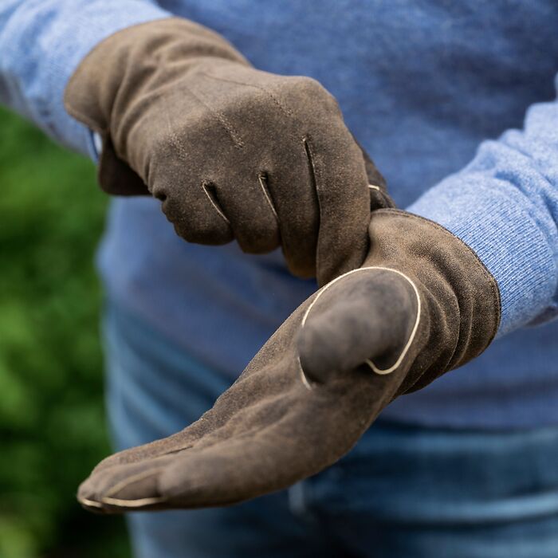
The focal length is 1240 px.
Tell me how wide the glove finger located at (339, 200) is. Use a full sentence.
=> The estimated width of the glove finger located at (339, 200) is 2.6 cm.
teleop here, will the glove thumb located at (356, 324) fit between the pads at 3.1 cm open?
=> No.
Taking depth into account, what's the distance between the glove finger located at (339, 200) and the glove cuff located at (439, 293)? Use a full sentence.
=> The distance of the glove finger located at (339, 200) from the glove cuff located at (439, 293) is about 8.1 cm.
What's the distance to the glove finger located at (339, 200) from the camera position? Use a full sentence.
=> The glove finger located at (339, 200) has a depth from the camera of 64.9 cm.
